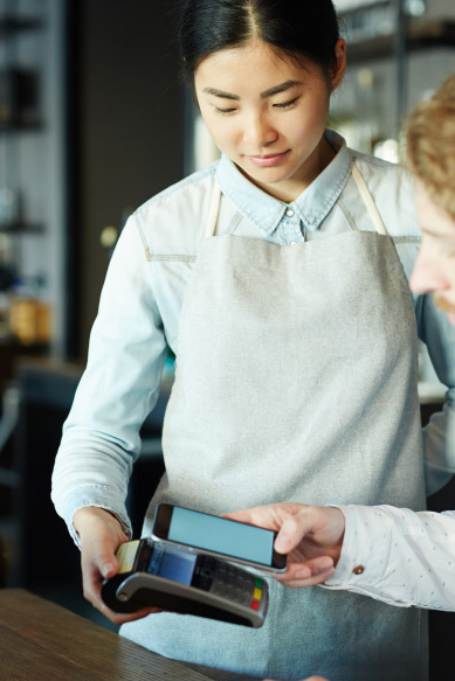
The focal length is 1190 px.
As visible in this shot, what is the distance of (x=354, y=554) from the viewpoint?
1359mm

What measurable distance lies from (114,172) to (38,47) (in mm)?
859

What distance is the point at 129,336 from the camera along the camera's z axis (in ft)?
5.31

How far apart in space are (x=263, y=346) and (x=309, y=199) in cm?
22

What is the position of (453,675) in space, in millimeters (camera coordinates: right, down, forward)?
(392, 583, 2042)

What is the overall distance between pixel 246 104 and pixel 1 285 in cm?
493

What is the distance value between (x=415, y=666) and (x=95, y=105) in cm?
508

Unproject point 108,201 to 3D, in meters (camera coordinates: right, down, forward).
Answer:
(-0.63, -0.73, 6.35)

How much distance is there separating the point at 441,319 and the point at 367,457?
0.23 meters

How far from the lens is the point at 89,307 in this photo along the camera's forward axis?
628 cm

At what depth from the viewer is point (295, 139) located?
5.01 feet

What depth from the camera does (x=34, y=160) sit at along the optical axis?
21.8 ft

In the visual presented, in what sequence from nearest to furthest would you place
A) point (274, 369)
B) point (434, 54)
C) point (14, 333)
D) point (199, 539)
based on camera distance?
point (199, 539) → point (274, 369) → point (434, 54) → point (14, 333)

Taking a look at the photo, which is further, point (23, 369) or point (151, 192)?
point (151, 192)

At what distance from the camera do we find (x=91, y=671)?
136cm

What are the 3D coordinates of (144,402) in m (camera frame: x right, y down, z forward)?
(-0.11, 0.09, 1.66)

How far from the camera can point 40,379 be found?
434cm

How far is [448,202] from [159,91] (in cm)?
564

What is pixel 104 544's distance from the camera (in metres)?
1.35

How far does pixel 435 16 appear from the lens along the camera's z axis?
4207mm

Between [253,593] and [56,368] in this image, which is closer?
[253,593]

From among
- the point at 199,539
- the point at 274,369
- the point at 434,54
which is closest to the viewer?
the point at 199,539

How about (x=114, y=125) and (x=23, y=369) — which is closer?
(x=23, y=369)
